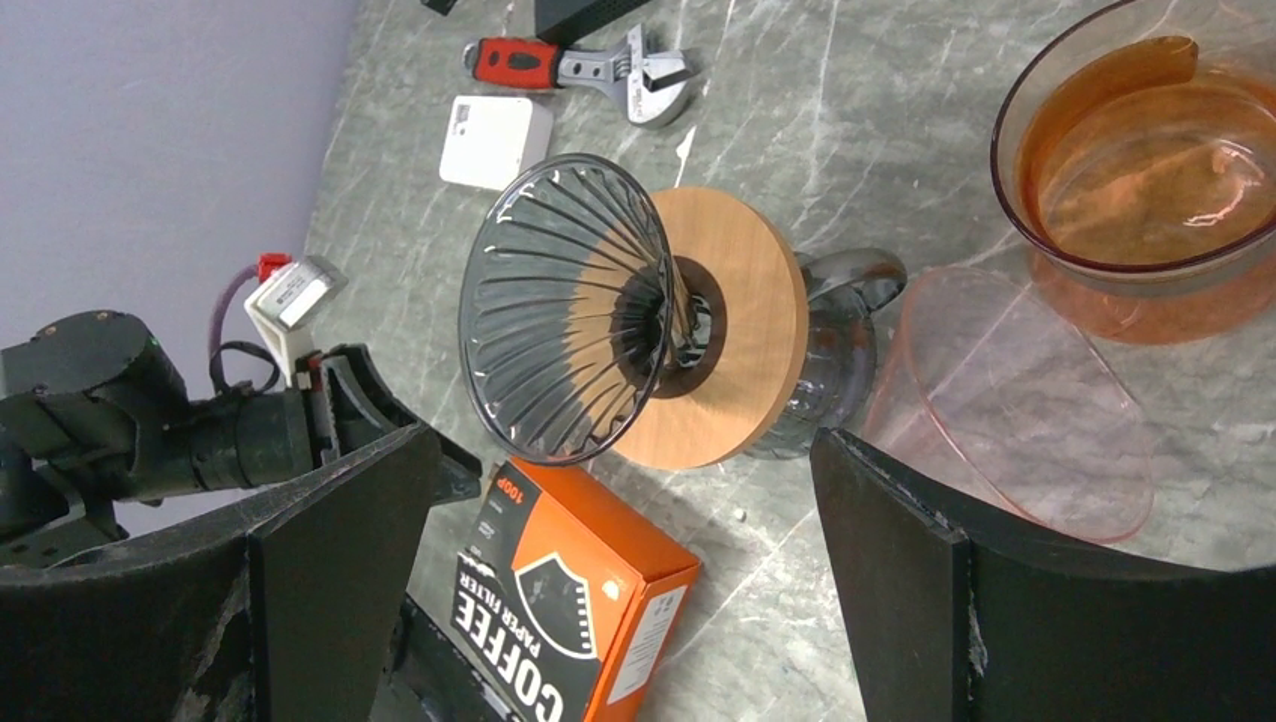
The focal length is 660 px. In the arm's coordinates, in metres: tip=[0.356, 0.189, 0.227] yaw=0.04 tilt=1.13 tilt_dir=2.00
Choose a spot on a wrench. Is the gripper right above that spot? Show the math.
Wrench: pixel (635, 75)
Going straight down, the gripper lands at: (920, 437)
Error right in the image ≈ -0.160 m
Error up in the image ≈ 0.233 m
Image right, in the arm's axes = (cos(yaw), sin(yaw)) = (cos(0.04), sin(0.04)) = (0.999, 0.040)
Image up, in the arm's axes = (-sin(yaw), cos(yaw)) = (-0.040, 0.999)
Move = error right × image right + error up × image up = -0.160 × (0.999, 0.040) + 0.233 × (-0.040, 0.999) = (-0.169, 0.226) m
New position = tip + move = (0.356, 0.189) + (-0.169, 0.226) = (0.187, 0.415) m
Length of the move = √((-0.169)² + 0.226²) = 0.282 m
Lined up (within 0.02 m)? 0.282 ≥ 0.02, so no
